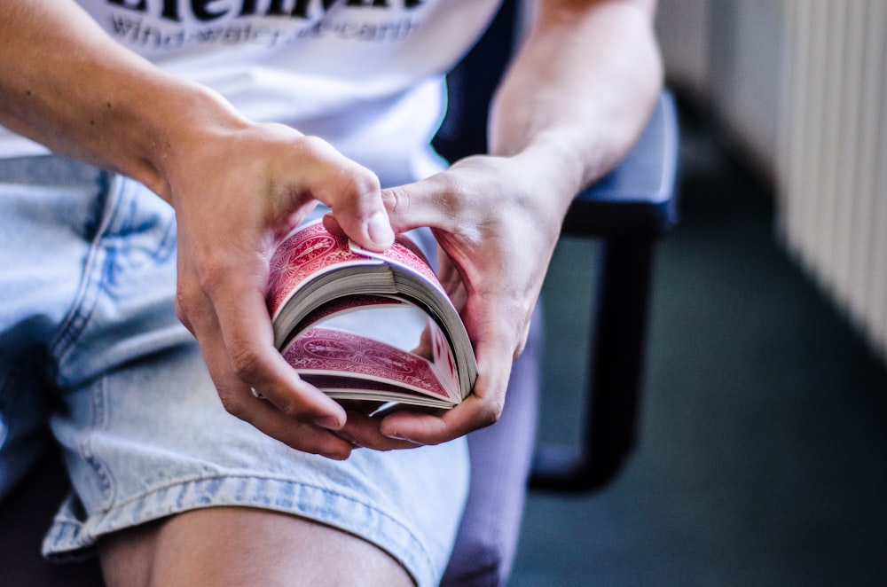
What depth does the camera see the deck of playing cards at?
about 55.1 cm
Please tell me the depth of the playing card at (363,362) as seen from the camera.
about 54.1 cm
Please tell me the depth of pixel (192,146) as seen from the camera.
about 52.7 cm
